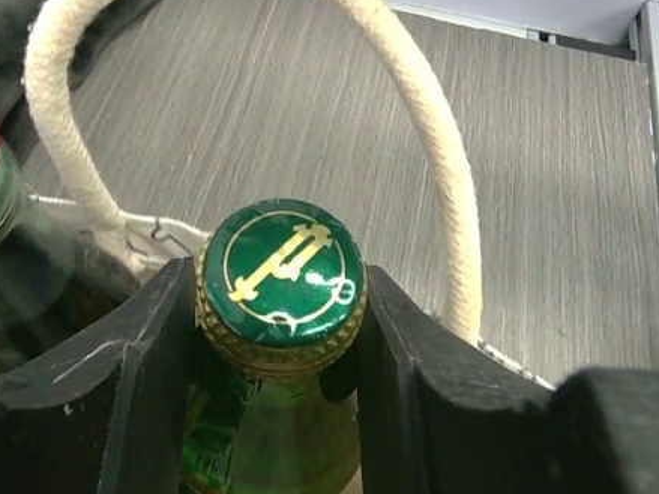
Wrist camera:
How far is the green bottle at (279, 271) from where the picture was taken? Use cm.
10.4 centimeters
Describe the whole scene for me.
A dark two-fingered gripper is around a green glass bottle, whose green and gold cap faces the camera. A thick pale rope loop rises behind it, and part of another green bottle shows at the left edge. The background is a grey surface with a fine streaked grain.
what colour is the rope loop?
The rope loop is cream or off-white.
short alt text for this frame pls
Gripper holding a capped bottle
